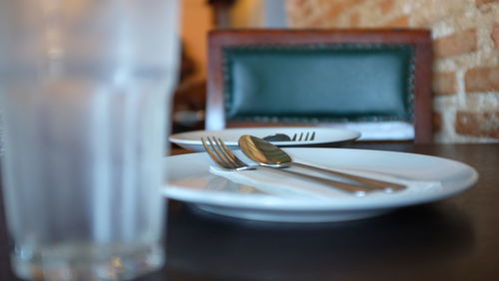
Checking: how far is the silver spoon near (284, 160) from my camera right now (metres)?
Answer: 0.634 m
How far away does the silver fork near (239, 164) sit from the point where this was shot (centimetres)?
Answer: 63.2 cm
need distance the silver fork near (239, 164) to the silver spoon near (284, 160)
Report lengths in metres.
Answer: 0.039 m
